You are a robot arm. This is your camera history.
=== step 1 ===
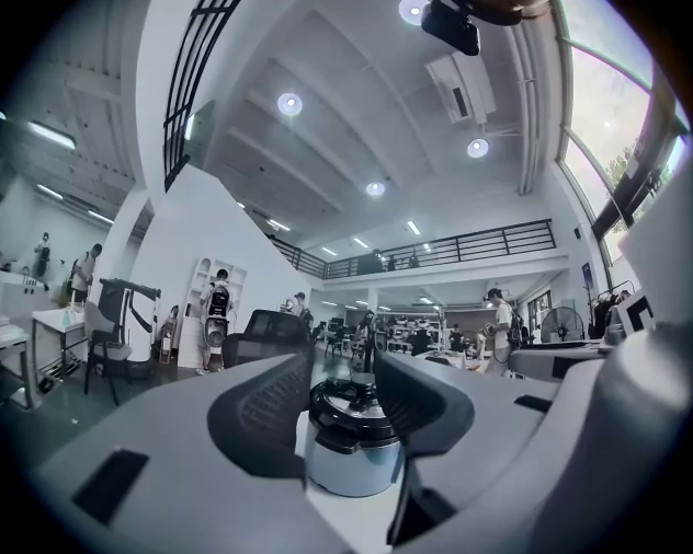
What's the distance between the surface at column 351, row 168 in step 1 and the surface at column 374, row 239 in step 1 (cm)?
399 centimeters

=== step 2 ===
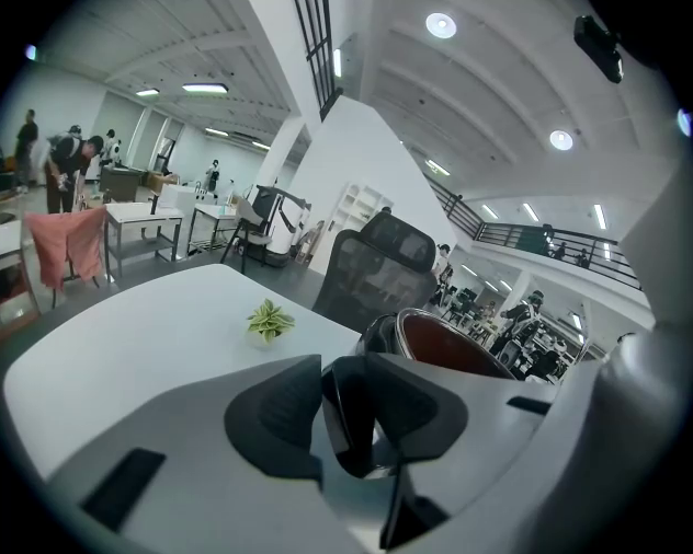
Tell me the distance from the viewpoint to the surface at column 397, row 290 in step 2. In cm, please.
75 centimeters

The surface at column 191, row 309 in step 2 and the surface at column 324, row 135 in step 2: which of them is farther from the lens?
the surface at column 324, row 135 in step 2

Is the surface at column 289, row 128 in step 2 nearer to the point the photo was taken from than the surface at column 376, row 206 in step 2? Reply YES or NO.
YES

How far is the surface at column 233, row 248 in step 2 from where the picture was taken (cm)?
225 centimeters

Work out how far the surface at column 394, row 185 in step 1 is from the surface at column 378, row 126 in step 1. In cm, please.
214 centimeters

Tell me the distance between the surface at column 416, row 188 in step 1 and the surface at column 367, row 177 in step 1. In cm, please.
182 centimeters

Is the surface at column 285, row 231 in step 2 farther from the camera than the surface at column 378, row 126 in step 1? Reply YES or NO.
NO

